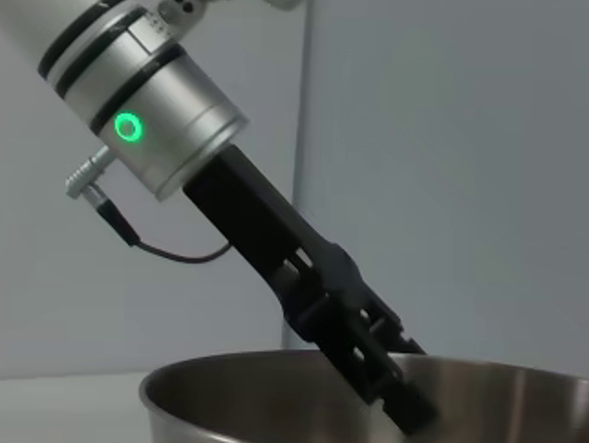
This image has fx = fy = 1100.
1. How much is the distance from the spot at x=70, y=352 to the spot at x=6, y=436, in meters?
About 0.196m
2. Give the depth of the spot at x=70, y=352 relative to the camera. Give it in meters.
About 0.889m
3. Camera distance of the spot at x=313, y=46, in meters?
About 0.995m
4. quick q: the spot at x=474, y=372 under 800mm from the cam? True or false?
True
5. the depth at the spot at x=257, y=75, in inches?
About 37.9in
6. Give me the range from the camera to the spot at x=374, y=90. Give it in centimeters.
About 93.2cm
